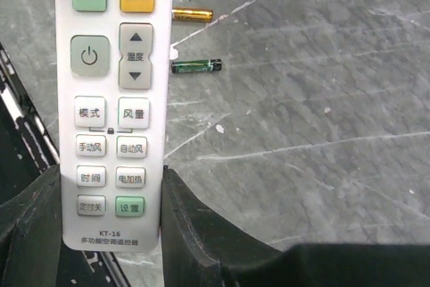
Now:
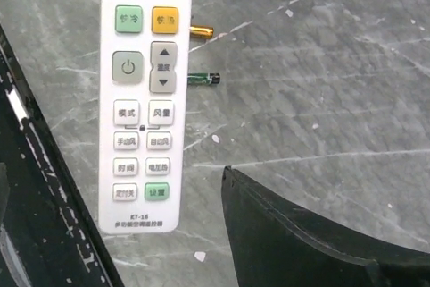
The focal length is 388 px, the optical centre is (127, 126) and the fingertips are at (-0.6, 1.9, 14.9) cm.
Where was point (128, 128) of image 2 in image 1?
[94, 130]
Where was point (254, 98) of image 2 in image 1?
[260, 83]
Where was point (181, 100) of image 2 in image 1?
[161, 97]
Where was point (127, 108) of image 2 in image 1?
[89, 107]
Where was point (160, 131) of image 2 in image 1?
[132, 136]
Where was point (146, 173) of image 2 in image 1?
[116, 185]
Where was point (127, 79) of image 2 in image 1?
[89, 71]
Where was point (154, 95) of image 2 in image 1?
[124, 91]
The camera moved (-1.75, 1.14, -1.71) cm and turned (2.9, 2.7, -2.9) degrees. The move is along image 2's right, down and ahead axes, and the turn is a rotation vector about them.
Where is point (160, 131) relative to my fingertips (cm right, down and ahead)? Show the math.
Same point in image 1: (132, 136)
Lens distortion: small
Without the rotation = (132, 136) rotated by (-2.9, -2.7, 2.9) degrees = (113, 155)
Shift in x = 113 − 160 = -47 px
Pixels from centre = 113 − 127 = -14 px
Depth = (focal length × move right − pixels from centre × move ahead) / shift = (388 × (-1.75) − (-14) × (-1.71)) / (-47) = (-679 − 23.94) / (-47) = -702.94 / (-47) = 15.0 cm
Right of the camera = (x − centre x) × depth / focal length = (160 − 127) × 15.0 / 388 = 1.3 cm
Down from the camera = (y − centre y) × depth / focal length = (131 − 126) × 15.0 / 388 = 0.2 cm
Offset = (right, down, depth) − fingertips = (1.3, 0.2, 15.0) − (-0.6, 1.9, 14.9) = (1.9, -1.7, 0.1) cm
Between the fingers? maybe
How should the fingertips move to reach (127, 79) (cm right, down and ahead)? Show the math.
Same point in image 1: (89, 71)
Lens distortion: small
Without the rotation = (89, 71) rotated by (-2.9, -2.7, 2.9) degrees = (73, 88)
Shift in x = 73 − 127 = -54 px
Pixels from centre = 73 − 127 = -54 px
Depth = (focal length × move right − pixels from centre × move ahead) / shift = (388 × (-1.75) − (-54) × (-1.71)) / (-54) = (-679 − 92.34) / (-54) = -771.34 / (-54) = 14.3 cm
Right of the camera = (x − centre x) × depth / focal length = (127 − 127) × 14.3 / 388 = 0.0 cm
Down from the camera = (y − centre y) × depth / focal length = (79 − 126) × 14.3 / 388 = -1.7 cm
Offset = (right, down, depth) − fingertips = (0.0, -1.7, 14.3) − (-0.6, 1.9, 14.9) = (0.6, -3.6, -0.6) cm
Between the fingers? no
